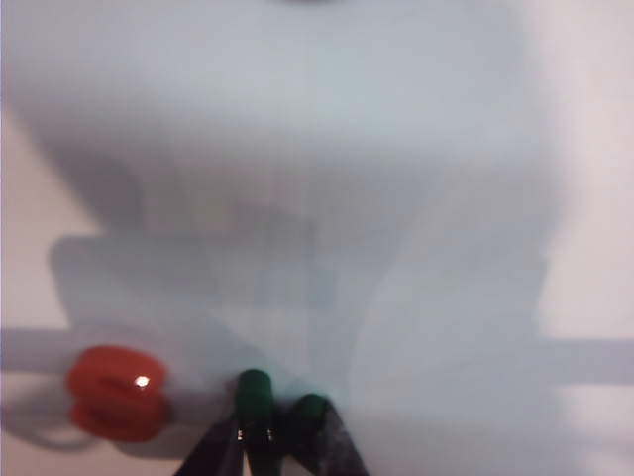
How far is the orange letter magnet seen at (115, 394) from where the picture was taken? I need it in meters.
approx. 0.093 m
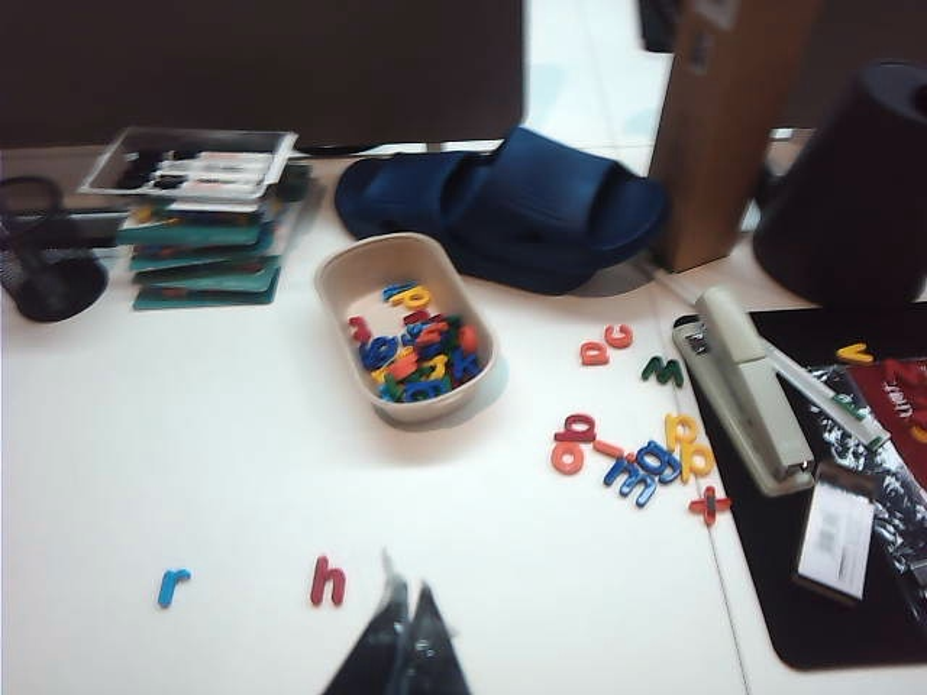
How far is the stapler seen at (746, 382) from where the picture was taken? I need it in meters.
approx. 0.468 m
